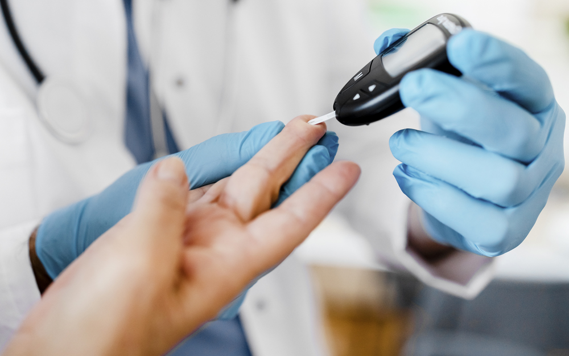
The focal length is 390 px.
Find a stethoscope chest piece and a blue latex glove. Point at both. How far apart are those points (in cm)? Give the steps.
Stethoscope chest piece: pixel (64, 110), depth: about 27.4 cm
Blue latex glove: pixel (200, 171), depth: about 22.5 cm
Difference across the image: about 11.4 cm
Depth difference = 27.4 - 22.5 = 4.9 cm
Total distance = sqrt(difference across the image^2 + depth difference^2) = sqrt(11.4^2 + 4.9^2) = 12.4 cm
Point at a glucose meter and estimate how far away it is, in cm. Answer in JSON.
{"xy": [391, 70], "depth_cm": 19.5}
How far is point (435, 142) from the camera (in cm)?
20.3
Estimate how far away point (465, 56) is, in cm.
17.5
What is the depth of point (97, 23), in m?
0.302
